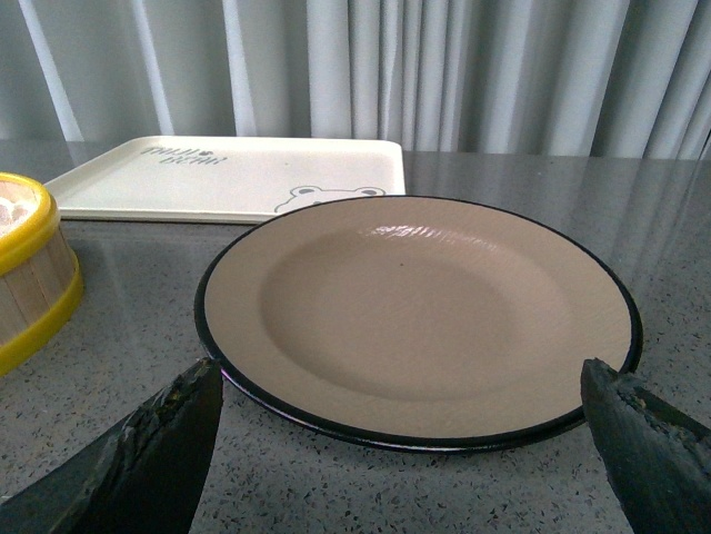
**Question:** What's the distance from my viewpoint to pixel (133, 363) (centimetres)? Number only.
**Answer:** 25.0

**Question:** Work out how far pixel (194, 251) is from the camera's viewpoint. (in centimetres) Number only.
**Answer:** 36.5

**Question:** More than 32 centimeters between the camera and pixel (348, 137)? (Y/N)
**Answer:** Y

